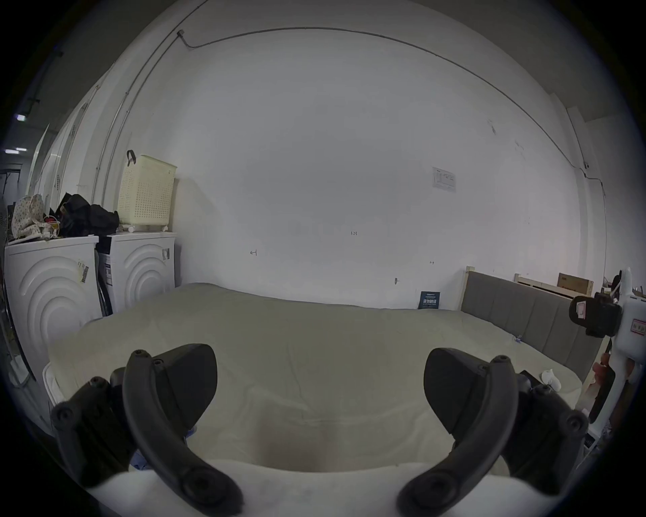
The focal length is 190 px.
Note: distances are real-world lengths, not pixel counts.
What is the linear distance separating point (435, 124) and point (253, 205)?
155.8cm

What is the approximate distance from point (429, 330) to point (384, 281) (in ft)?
1.527

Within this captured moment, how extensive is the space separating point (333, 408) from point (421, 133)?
1694 millimetres

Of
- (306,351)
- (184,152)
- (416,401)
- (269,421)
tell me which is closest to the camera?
(269,421)

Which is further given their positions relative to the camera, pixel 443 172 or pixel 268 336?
pixel 443 172

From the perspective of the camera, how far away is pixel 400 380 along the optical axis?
0.485m

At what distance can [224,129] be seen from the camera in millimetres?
1085

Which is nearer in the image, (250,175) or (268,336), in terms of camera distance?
(268,336)

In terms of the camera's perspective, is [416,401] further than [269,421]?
Yes

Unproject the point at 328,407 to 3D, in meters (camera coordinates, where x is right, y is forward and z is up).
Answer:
(0.011, 0.374, -0.360)

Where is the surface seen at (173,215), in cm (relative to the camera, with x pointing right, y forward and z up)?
(-116.3, 115.6, 34.1)

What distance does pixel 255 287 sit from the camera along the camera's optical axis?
48.21 inches

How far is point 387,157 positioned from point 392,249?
64.5cm

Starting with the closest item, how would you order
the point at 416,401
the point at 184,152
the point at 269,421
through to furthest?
the point at 269,421, the point at 416,401, the point at 184,152

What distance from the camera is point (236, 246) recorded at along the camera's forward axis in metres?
1.197

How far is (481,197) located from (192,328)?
6.851 ft

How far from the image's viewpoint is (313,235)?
3.935 feet

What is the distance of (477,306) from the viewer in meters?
0.995

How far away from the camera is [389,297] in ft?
4.116

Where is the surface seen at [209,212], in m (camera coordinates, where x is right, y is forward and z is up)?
(-0.798, 1.166, 0.329)

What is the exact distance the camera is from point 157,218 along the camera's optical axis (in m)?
0.968

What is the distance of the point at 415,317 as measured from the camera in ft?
3.430

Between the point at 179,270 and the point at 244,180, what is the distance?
0.854 metres
